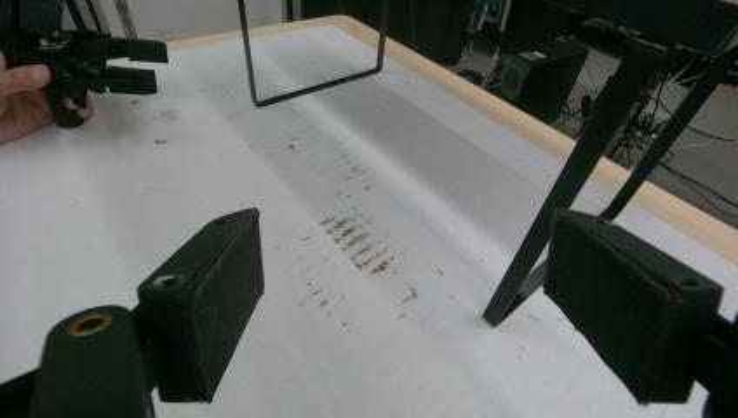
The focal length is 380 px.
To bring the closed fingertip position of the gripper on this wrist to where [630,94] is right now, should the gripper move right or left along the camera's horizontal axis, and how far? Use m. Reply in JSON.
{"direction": "right", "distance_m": 0.094}

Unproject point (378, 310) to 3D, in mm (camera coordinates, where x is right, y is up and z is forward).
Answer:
(7, -74, 272)

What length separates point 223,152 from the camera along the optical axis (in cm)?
39.0

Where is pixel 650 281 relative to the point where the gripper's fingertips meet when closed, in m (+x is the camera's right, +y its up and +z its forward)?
(0.041, -0.006, -0.046)

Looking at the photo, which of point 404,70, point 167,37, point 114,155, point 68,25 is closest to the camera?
point 114,155

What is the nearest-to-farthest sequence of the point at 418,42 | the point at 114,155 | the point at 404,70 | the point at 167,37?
the point at 114,155, the point at 404,70, the point at 167,37, the point at 418,42

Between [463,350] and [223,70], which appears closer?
[463,350]

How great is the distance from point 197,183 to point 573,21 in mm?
3190

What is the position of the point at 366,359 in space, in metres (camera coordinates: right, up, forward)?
(-0.001, -0.099, 0.246)

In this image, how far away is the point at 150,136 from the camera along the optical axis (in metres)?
0.401

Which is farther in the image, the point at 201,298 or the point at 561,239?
the point at 561,239

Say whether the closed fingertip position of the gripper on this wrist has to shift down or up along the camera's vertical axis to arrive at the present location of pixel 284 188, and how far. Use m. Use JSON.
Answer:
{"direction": "up", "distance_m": 0.025}

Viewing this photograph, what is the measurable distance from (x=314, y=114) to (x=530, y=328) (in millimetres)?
329

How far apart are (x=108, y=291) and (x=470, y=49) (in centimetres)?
247.7

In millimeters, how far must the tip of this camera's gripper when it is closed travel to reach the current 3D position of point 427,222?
232

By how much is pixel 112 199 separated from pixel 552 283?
0.361 m

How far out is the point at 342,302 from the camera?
27.6 cm

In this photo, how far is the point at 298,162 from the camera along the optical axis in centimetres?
38.7

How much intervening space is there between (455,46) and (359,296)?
2.217m

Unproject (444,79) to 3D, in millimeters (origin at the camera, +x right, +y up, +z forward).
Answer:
(117, 198, 581)

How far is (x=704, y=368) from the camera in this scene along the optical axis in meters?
0.063

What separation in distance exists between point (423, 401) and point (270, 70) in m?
0.468

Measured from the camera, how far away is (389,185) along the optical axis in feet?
1.222

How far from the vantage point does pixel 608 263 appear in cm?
7.6

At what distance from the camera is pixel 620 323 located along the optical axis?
0.073m

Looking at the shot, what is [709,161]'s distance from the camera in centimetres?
168.6

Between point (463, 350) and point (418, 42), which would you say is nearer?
point (463, 350)
